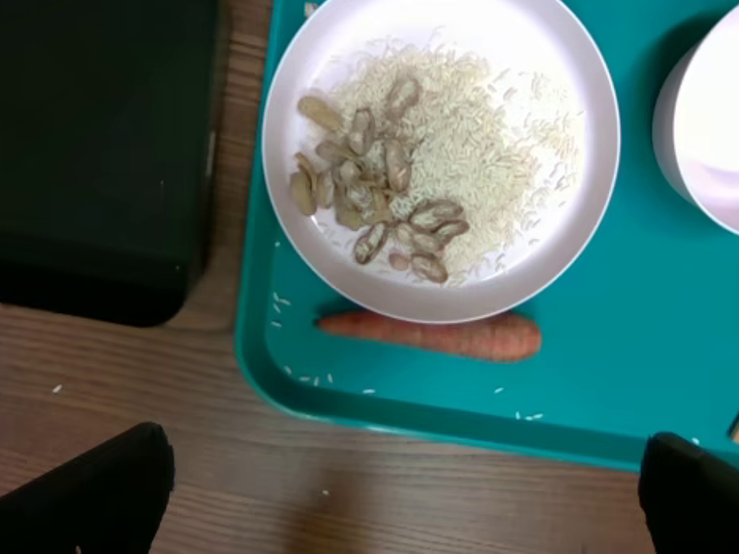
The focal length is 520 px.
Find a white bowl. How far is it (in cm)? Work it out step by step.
Location: (507, 22)
Edge pixels: (263, 153), (617, 153)
Apparent span = 617 - 263 = 354 px
Physical span ~ 18.6 cm
Depth = focal length * physical span / apparent span = 520 * 18.6 / 354 = 27.3 cm
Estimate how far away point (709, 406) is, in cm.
32.5
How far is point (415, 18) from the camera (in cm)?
26.7
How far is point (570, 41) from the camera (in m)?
0.26
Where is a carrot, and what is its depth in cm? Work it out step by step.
Location: (499, 339)
Edge pixels: (334, 334), (540, 338)
Apparent span = sqrt((540 - 334)**2 + (338 - 334)**2) = 206 px
Physical span ~ 11.7 cm
Depth = focal length * physical span / apparent span = 520 * 11.7 / 206 = 29.5 cm
